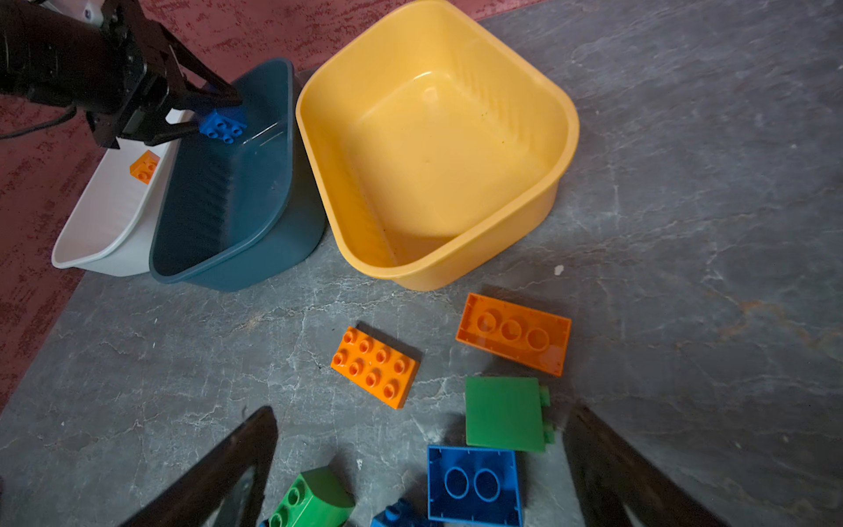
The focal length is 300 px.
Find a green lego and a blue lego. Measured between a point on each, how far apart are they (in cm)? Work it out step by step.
Green lego: at (505, 401), depth ≈ 15.6 cm
Blue lego: at (472, 476), depth ≈ 16.0 cm
Offset across the image ≈ 4.3 cm
Depth offset = 16.0 − 15.6 = 0.4 cm
Straight-line distance = √(offset across the image² + depth offset²) = √(4.3² + 0.4²) = 4.3 cm
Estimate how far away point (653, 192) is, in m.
0.20
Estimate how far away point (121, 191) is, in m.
0.43
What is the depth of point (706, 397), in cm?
15.1
